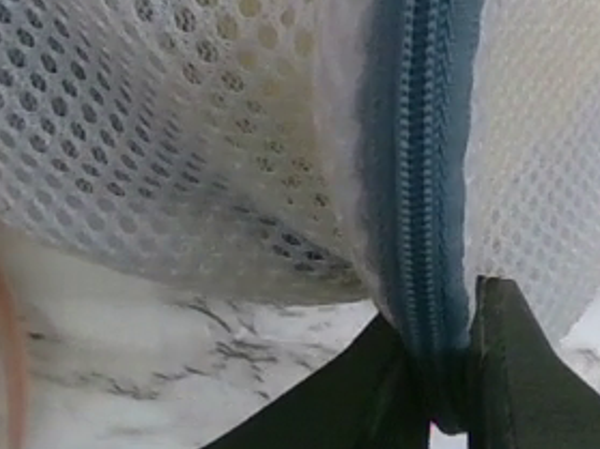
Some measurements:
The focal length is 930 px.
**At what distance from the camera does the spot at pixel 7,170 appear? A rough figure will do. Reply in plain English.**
Somewhere near 14cm.

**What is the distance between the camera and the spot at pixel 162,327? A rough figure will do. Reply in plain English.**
Maybe 23cm.

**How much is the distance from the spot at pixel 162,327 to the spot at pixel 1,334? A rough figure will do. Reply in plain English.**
I'd say 4cm.

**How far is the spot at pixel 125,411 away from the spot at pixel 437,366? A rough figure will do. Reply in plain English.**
My estimate is 14cm.

